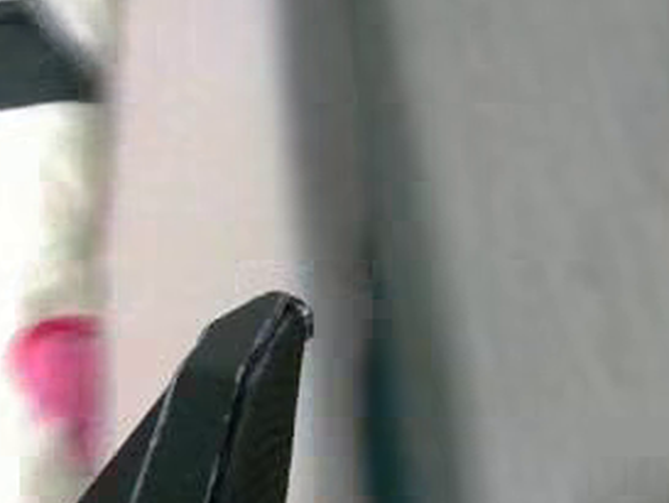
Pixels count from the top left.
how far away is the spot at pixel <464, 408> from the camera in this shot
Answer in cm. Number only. 80.6
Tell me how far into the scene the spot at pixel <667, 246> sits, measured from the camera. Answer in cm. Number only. 84.1
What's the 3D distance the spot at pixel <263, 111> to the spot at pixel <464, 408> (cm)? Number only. 38.9
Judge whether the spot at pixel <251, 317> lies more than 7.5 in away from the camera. No
